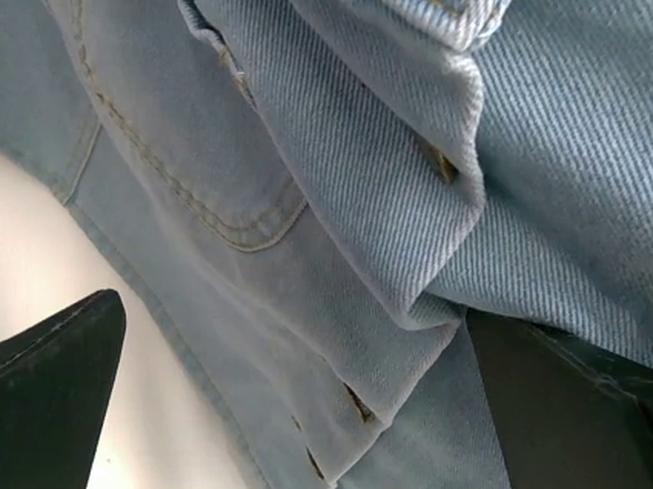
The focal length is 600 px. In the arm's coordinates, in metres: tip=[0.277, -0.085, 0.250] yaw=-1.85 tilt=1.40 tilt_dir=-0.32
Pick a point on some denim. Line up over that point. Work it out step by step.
Denim: pixel (246, 74)
Going straight down, the gripper lands at: (208, 465)
Error right in the image ~ -0.022 m, after correcting for the viewing angle (in raw pixels, the point is right of the landing spot)
Error up in the image ~ 0.036 m
Image right, in the arm's axes = (cos(yaw), sin(yaw)) = (cos(-1.85), sin(-1.85)) = (-0.276, -0.961)
Image up, in the arm's axes = (-sin(yaw), cos(yaw)) = (0.961, -0.276)
Move = error right * image right + error up * image up = -0.022 * (-0.276, -0.961) + 0.036 * (0.961, -0.276) = (0.041, 0.011) m
Target = tip + move = (0.277, -0.085) + (0.041, 0.011) = (0.318, -0.074) m
Distance to move = sqrt(0.041**2 + 0.011**2) = 0.042 m
Already lined up (within 0.02 m)? 0.042 >= 0.02, so no
